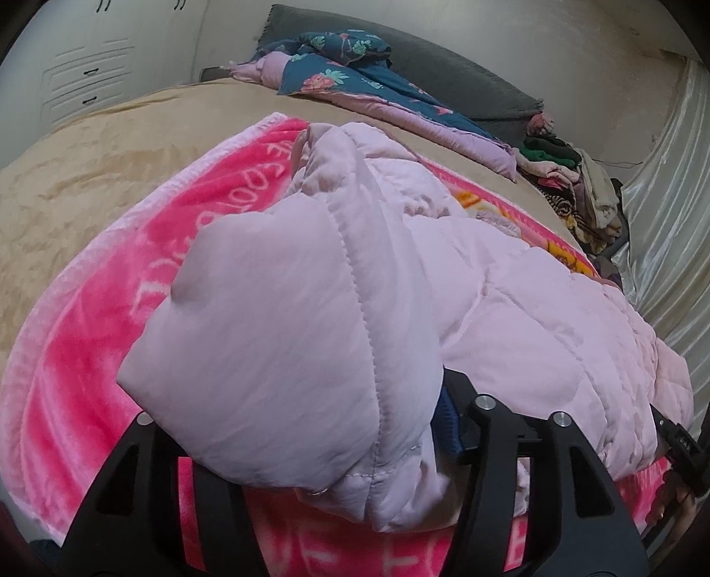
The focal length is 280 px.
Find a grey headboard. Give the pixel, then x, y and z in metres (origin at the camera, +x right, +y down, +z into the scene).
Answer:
(443, 73), at (0.624, -1.486, 1.416)

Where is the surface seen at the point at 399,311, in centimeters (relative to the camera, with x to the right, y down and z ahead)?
(1.2, 0.6, 7.3)

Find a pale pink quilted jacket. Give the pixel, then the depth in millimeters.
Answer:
(510,320), 123 millimeters

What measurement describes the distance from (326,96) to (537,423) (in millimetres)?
1285

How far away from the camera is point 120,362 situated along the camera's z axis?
127 mm

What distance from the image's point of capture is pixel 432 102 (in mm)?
1134

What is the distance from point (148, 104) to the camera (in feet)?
1.82

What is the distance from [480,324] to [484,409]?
0.06 m

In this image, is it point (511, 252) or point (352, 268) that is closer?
point (352, 268)

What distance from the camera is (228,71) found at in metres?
1.33

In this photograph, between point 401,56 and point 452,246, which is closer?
point 452,246

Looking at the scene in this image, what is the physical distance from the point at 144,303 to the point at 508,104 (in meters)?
2.27

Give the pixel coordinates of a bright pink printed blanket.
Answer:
(84,356)

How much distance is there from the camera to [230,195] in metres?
0.29

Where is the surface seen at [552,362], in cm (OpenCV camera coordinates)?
(9.9, 3.8, 10.9)

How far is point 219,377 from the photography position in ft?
0.19

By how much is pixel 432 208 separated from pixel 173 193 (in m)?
0.29

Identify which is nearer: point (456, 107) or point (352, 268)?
point (352, 268)

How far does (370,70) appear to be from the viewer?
1.09m

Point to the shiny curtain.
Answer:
(668, 199)

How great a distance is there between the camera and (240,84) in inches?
39.60
